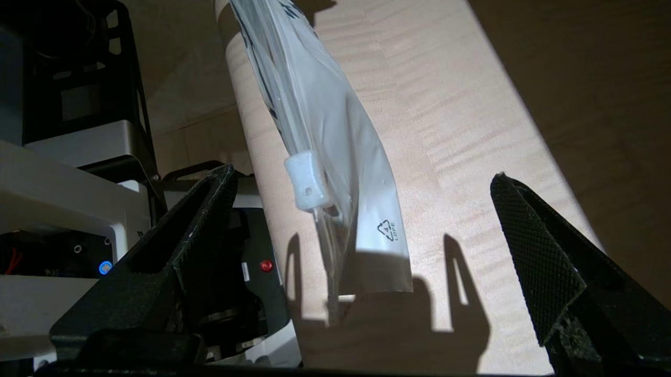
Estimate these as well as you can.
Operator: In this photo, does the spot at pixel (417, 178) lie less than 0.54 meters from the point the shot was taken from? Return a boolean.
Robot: True
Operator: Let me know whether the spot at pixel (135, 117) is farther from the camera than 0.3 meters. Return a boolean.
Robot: True
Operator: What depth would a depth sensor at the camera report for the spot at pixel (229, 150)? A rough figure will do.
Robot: 1.10 meters.
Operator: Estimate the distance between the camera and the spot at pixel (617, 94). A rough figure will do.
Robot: 0.24 meters.
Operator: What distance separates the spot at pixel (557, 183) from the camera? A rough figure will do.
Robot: 0.23 meters.
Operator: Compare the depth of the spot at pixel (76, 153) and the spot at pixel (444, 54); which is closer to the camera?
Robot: The spot at pixel (444, 54).
